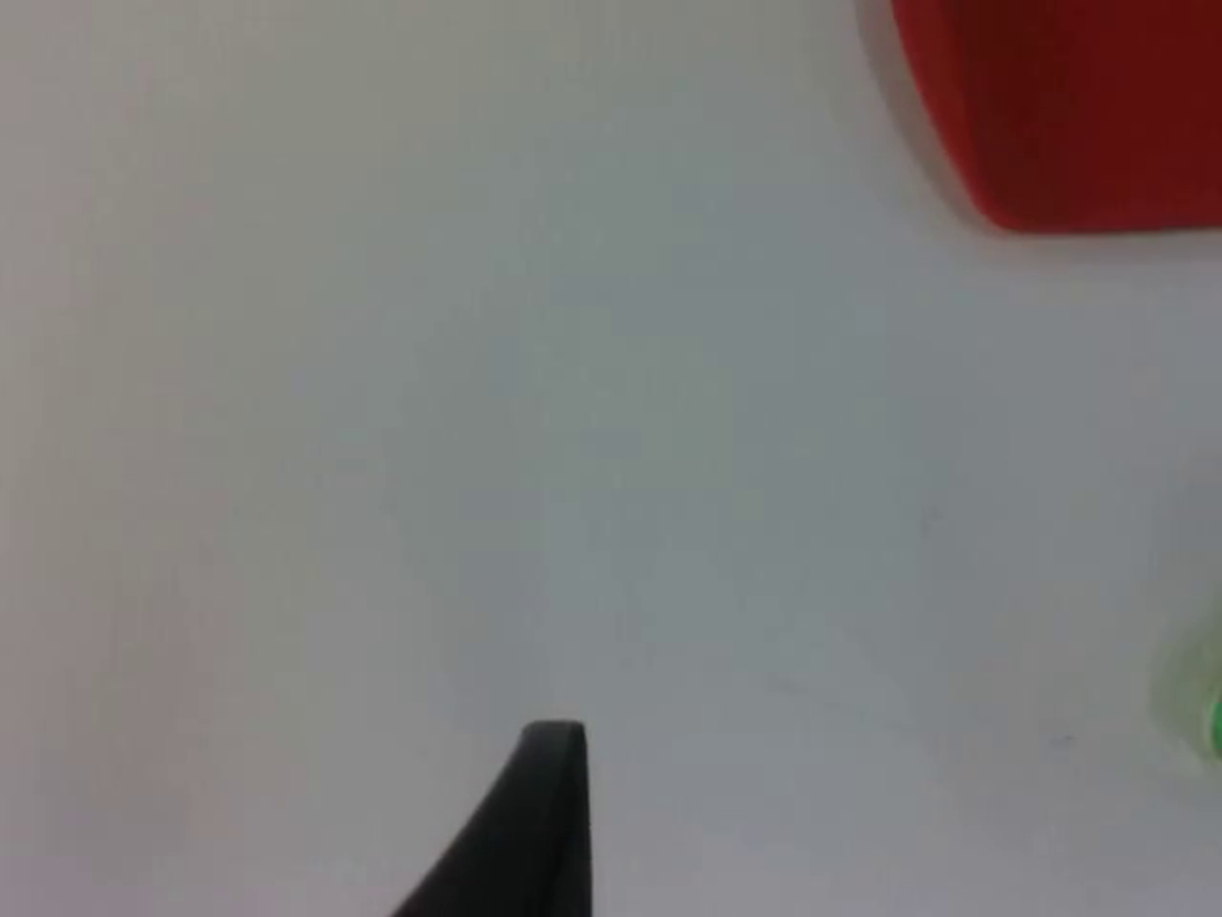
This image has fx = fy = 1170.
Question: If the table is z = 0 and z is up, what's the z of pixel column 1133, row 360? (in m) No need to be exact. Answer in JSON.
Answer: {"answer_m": 0.00}

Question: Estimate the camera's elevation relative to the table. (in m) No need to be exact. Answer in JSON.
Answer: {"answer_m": 0.44}

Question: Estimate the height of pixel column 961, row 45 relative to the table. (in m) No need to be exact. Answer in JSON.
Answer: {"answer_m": 0.02}

